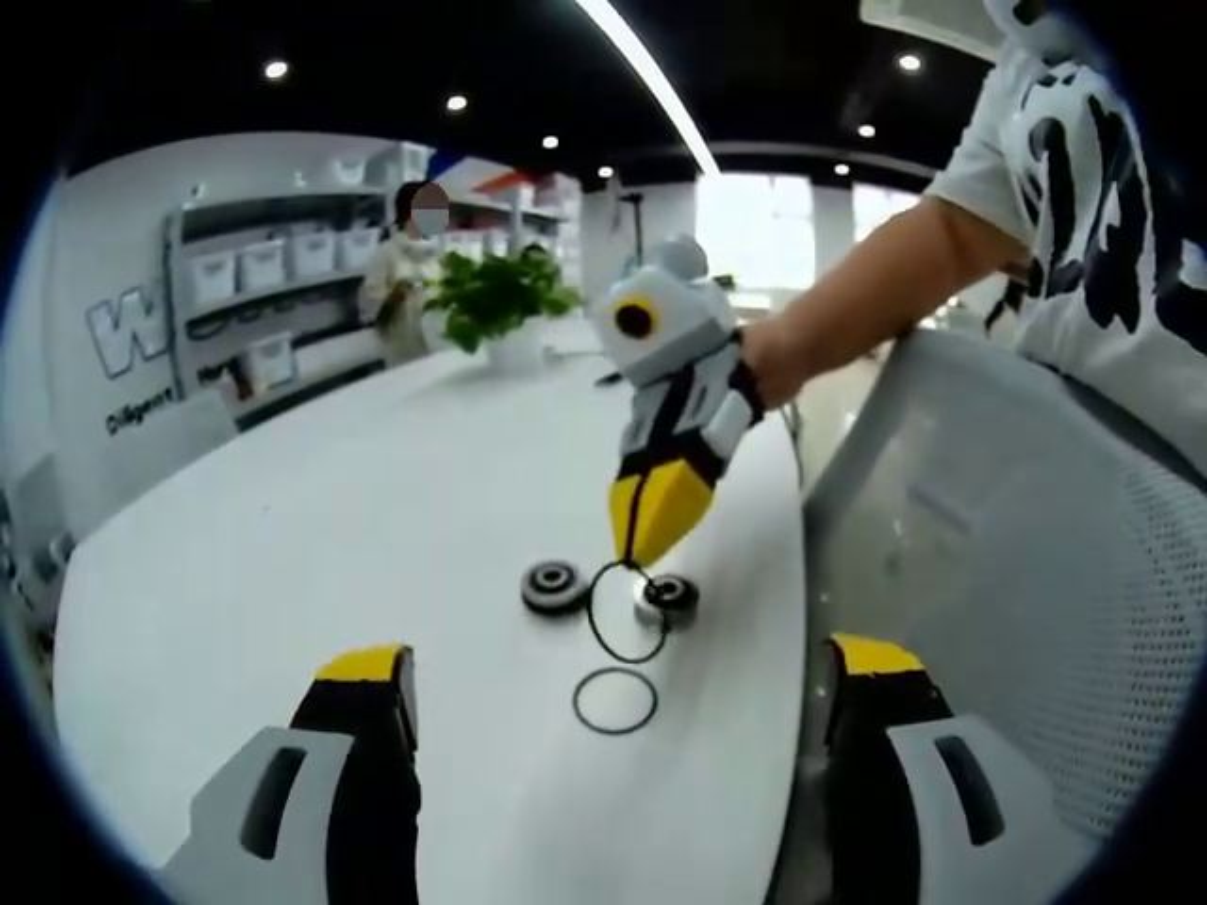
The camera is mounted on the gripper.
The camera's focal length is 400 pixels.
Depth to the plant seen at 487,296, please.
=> About 78.3 centimeters.
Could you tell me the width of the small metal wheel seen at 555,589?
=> About 4.4 centimeters.
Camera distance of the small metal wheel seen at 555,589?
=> About 24.2 centimeters.
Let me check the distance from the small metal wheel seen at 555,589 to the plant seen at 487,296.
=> About 73.0 centimeters.
